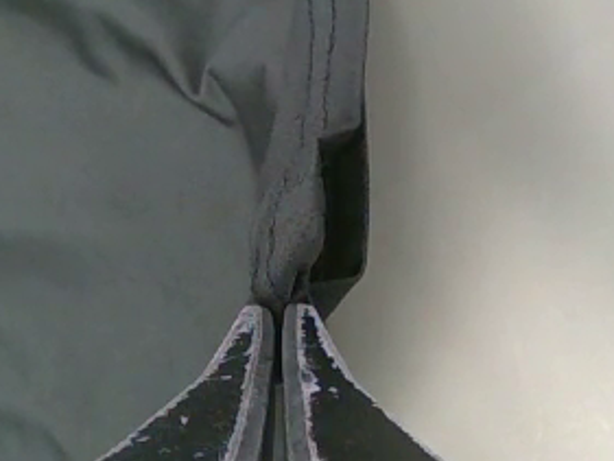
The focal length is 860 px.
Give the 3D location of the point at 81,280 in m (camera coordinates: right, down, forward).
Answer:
(-0.084, 0.018, 0.318)

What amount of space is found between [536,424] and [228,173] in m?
0.131

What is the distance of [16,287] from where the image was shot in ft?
1.071

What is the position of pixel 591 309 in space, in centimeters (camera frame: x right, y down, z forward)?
(8.7, 2.4, 26.3)

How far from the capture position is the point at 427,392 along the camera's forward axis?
0.286m

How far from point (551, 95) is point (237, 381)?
0.186 m

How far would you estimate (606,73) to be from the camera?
0.253 meters

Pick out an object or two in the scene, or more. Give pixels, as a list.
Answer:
- hem (307, 232)

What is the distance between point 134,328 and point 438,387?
0.112 meters

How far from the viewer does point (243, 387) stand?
0.103 m

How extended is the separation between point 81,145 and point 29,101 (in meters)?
0.029

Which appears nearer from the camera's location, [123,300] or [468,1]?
[468,1]

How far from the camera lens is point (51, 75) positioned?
31.8cm

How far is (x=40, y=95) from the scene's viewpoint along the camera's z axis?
0.320 metres

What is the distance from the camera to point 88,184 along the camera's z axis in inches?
12.38

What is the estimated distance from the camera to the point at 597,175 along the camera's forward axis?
0.258 metres

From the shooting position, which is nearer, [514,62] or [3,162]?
[514,62]
